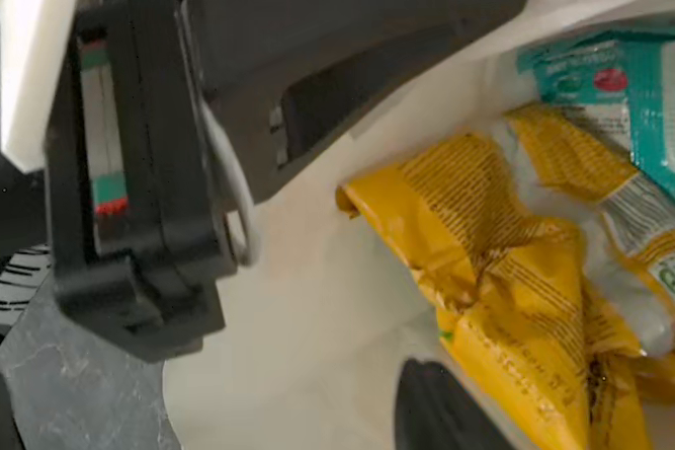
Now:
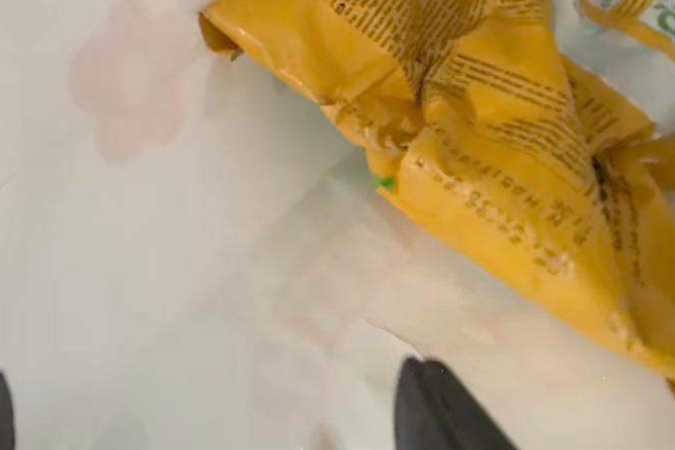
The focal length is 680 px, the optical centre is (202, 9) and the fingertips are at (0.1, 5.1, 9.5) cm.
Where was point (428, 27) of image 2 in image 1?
[494, 234]
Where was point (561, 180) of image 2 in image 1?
[561, 361]
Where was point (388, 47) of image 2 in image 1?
[461, 241]
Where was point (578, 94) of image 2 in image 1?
[589, 308]
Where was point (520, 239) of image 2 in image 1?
[528, 392]
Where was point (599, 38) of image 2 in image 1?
[616, 274]
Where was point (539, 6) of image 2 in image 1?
[573, 241]
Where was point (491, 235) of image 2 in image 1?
[509, 385]
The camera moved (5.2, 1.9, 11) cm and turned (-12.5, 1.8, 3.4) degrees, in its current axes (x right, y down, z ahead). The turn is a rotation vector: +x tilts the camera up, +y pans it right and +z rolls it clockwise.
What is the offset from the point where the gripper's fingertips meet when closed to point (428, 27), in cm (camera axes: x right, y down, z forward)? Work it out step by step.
Same point in image 1: (494, 234)
Lens distortion: small, but non-square pixels can throw off triangulation
Depth by eye: about 20.6 cm
Right of the camera = (x - centre x) * depth / focal length = (428 - 202) * 20.6 / 680 = 6.8 cm
Down from the camera = (y - centre y) * depth / focal length = (27 - 9) * 20.6 / 680 = 0.5 cm
From the fingertips = (right, down, depth) - fingertips = (6.8, 0.5, 20.6) - (0.1, 5.1, 9.5) = (6.7, -4.6, 11.1) cm
Is that point where the fingertips would close? no
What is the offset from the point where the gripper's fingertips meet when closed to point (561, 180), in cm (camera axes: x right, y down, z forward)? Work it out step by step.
Same point in image 1: (561, 361)
Lens distortion: small, but non-square pixels can throw off triangulation
Depth by eye: about 16.4 cm
Right of the camera: about 8.7 cm
Down from the camera: about 3.8 cm
From the fingertips = (right, down, depth) - fingertips = (8.7, 3.8, 16.4) - (0.1, 5.1, 9.5) = (8.6, -1.3, 6.9) cm
Is that point where the fingertips would close? no
